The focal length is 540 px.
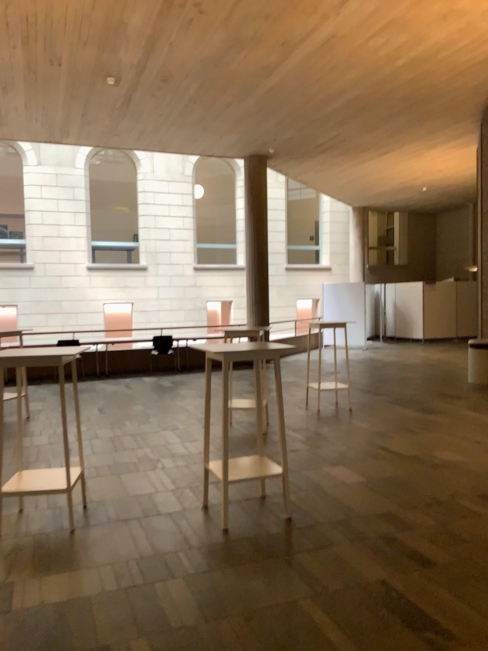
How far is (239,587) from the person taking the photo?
280 centimetres

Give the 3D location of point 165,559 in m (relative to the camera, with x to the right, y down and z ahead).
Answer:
(-0.46, 1.36, 3.12)

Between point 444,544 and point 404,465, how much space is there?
4.80 ft

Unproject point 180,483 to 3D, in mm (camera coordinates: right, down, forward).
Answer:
(-525, 1297, 4395)

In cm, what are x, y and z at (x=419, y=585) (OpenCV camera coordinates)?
(91, 136, 281)

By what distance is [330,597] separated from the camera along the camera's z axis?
8.83 ft

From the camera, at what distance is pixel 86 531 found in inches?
138

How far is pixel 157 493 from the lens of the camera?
4176 millimetres

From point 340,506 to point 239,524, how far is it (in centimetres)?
79

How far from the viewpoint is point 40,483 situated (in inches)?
143

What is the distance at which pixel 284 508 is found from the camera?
3.81 meters

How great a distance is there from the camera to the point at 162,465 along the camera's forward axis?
15.9 ft

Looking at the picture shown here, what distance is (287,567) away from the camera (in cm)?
300

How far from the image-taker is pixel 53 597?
274 centimetres
